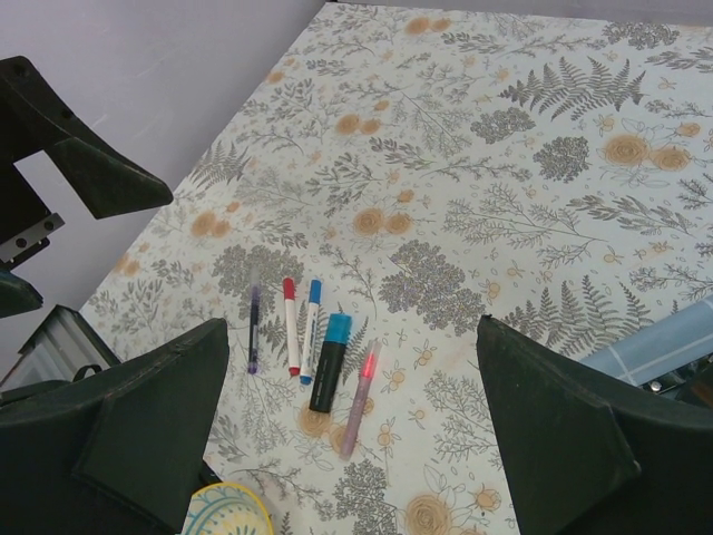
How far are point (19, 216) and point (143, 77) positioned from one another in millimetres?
503

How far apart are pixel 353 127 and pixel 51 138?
435 mm

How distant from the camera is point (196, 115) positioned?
2.480 ft

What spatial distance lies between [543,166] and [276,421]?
40.3 cm

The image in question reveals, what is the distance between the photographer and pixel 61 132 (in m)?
0.249

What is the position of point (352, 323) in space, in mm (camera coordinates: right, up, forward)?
(-5, -57, 488)

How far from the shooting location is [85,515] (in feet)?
0.241

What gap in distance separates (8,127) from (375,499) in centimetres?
39.3

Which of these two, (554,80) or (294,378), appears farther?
(554,80)

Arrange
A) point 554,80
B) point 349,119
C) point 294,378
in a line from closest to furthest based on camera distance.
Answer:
point 294,378 → point 554,80 → point 349,119

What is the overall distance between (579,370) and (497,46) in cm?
60.7

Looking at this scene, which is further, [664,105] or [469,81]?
[469,81]

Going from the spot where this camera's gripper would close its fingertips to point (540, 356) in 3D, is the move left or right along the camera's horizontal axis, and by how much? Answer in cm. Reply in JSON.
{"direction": "right", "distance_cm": 4.6}

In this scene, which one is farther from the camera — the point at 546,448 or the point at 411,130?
the point at 411,130

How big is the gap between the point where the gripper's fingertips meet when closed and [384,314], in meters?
0.331

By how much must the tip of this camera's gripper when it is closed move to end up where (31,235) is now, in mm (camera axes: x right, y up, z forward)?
(-197, 41, 114)

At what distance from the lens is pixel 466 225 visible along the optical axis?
48.6cm

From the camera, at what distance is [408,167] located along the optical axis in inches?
21.92

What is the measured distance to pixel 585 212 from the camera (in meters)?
0.438

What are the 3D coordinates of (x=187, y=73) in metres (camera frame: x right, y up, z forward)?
(-0.279, 0.329, 0.717)

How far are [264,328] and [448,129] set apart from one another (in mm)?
340

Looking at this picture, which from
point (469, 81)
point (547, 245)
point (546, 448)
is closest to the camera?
point (546, 448)

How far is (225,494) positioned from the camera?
417mm

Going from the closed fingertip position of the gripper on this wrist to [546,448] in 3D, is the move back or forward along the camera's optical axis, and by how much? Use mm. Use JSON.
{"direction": "back", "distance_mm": 54}

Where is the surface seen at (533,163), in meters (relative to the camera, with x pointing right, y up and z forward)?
(0.197, 0.122, 0.487)

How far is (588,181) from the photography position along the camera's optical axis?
45.1 cm

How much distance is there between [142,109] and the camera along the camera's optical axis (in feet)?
2.255
